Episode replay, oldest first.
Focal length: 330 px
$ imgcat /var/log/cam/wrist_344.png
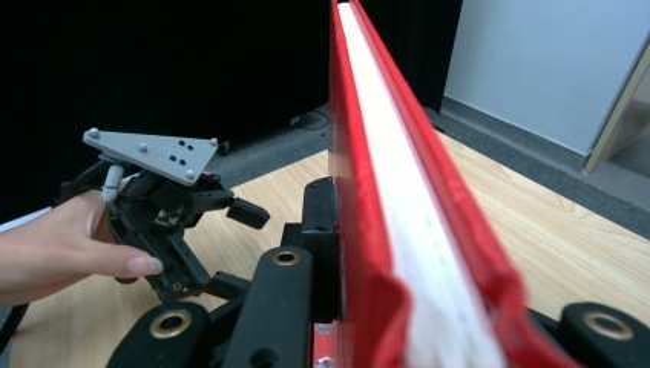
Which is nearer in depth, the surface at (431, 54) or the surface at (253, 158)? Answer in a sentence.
Measured from the camera, the closer of the surface at (431, 54) and the surface at (253, 158) is the surface at (431, 54).
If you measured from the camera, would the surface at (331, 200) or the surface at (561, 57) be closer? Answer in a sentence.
Comparing how far the surface at (331, 200) and the surface at (561, 57) are from the camera, the nearer is the surface at (331, 200).
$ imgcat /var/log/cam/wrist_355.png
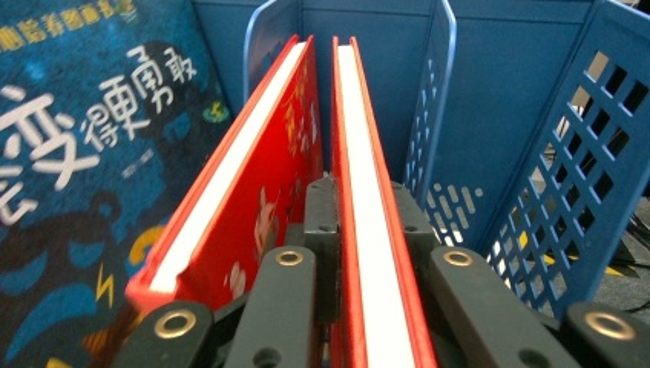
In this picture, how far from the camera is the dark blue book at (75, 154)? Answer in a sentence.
The range from the camera to the dark blue book at (75, 154) is 14.2 cm.
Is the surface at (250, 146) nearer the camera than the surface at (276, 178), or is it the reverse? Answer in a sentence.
In the depth comparison of the surface at (250, 146) and the surface at (276, 178), the closer one is the surface at (250, 146).
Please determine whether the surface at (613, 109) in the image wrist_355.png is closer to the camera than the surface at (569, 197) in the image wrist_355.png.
yep
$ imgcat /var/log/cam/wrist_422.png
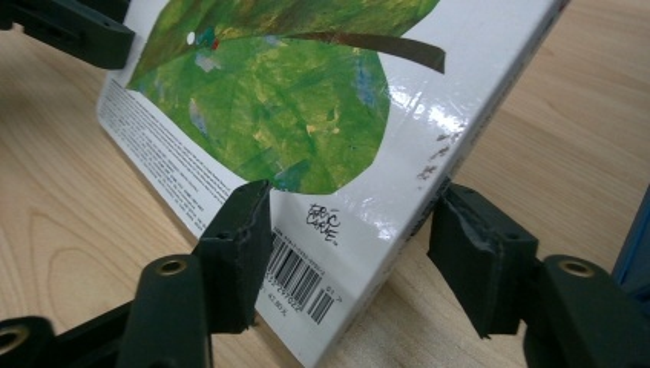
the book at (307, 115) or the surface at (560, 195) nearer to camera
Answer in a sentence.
Of the book at (307, 115) and the surface at (560, 195), nearest the camera position is the book at (307, 115).
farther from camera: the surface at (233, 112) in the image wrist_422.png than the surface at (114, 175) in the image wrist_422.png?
nope
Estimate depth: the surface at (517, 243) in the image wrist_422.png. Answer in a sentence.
In camera coordinates, the surface at (517, 243) in the image wrist_422.png has a depth of 6.5 cm.
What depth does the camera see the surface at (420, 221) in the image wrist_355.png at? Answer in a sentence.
The surface at (420, 221) in the image wrist_355.png appears at a camera distance of 8.0 cm.
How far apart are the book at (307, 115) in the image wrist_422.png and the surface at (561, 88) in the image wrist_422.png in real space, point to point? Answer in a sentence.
The distance of the book at (307, 115) in the image wrist_422.png from the surface at (561, 88) in the image wrist_422.png is about 18.8 cm.
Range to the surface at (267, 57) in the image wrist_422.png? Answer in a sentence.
Seen from the camera, the surface at (267, 57) in the image wrist_422.png lies at a depth of 10.1 cm.
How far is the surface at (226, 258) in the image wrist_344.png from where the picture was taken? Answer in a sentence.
The surface at (226, 258) in the image wrist_344.png lies at roughly 38.0 cm from the camera.
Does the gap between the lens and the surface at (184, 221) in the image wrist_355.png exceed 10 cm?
nope
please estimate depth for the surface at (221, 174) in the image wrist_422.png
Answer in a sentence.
From where the picture was taken, the surface at (221, 174) in the image wrist_422.png is about 11.1 cm away.
